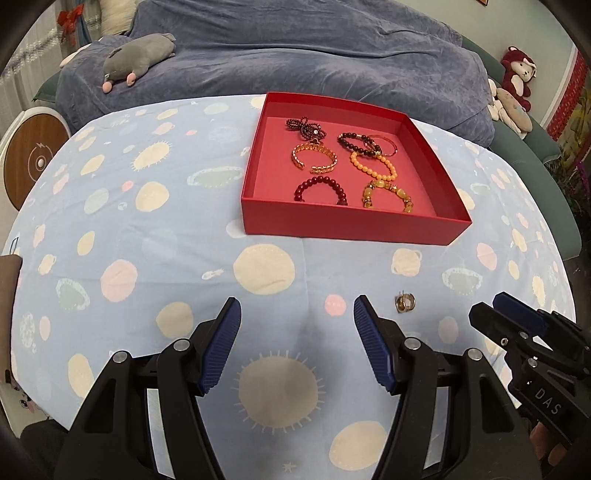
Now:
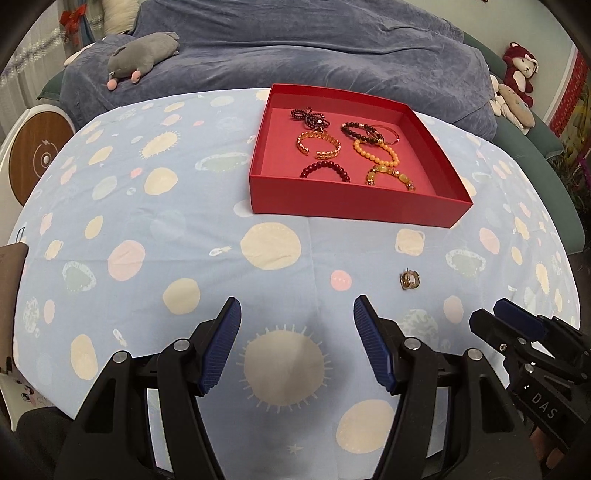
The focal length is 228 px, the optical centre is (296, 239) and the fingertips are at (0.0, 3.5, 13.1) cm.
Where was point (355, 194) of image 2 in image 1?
[351, 215]
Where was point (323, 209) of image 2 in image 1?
[318, 230]
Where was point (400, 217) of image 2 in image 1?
[397, 236]
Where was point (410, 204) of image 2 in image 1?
[407, 224]
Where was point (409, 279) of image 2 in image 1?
[404, 302]
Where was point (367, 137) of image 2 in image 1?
[364, 149]
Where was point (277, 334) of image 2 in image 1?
[271, 360]
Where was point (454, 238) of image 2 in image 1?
[452, 255]
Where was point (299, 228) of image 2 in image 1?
[293, 249]
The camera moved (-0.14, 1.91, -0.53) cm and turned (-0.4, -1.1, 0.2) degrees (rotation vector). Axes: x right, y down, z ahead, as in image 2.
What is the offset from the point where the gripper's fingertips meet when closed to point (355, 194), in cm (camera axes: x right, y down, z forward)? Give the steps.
Same point in image 1: (351, 215)
Lens distortion: too large to triangulate
Estimated depth ≈ 19.5 cm
Right of the camera ≈ 5.3 cm
Down from the camera ≈ -4.0 cm
Offset = (right, down, depth) - fingertips = (5.3, -4.0, 19.5) - (0.0, 3.5, 13.1) = (5.3, -7.5, 6.4) cm
Would the fingertips close on that exact spot? no
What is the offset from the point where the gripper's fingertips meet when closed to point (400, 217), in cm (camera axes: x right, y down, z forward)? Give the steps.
Same point in image 1: (397, 236)
Lens distortion: too large to triangulate
Estimated depth ≈ 22.2 cm
Right of the camera ≈ 11.1 cm
Down from the camera ≈ -2.4 cm
Offset = (right, down, depth) - fingertips = (11.1, -2.4, 22.2) - (0.0, 3.5, 13.1) = (11.1, -5.9, 9.1) cm
Would the fingertips close on that exact spot? no
